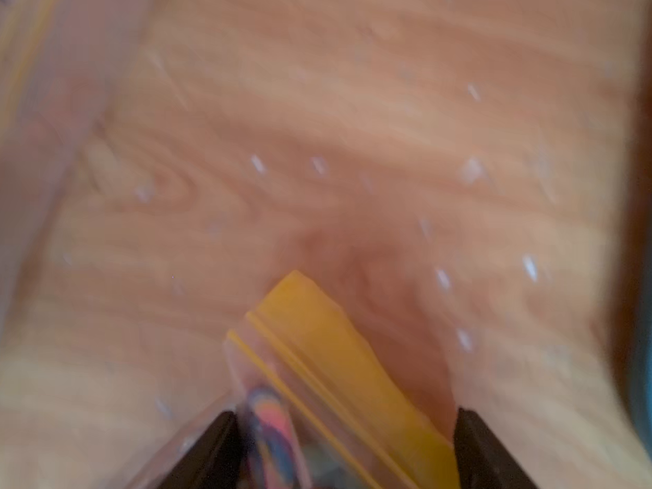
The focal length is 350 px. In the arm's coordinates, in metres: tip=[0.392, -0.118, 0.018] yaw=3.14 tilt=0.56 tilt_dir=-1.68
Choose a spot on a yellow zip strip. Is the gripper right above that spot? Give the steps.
Yellow zip strip: pixel (232, 337)
Where the gripper would land: (343, 421)
Error right in the image ≈ -0.032 m
Error up in the image ≈ 0.023 m
Image right, in the arm's axes = (cos(yaw), sin(yaw)) = (cos(3.14), sin(3.14)) = (-1.000, 0.002)
Image up, in the arm's axes = (-sin(yaw), cos(yaw)) = (-0.002, -1.000)
Move = error right × image right + error up × image up = -0.032 × (-1.000, 0.002) + 0.023 × (-0.002, -1.000) = (0.032, -0.023) m
Target = tip + move = (0.392, -0.118) + (0.032, -0.023) = (0.424, -0.141) m
Distance to move = √(0.032² + (-0.023)²) = 0.039 m
Lined up (within 0.02 m)? 0.039 ≥ 0.02, so no
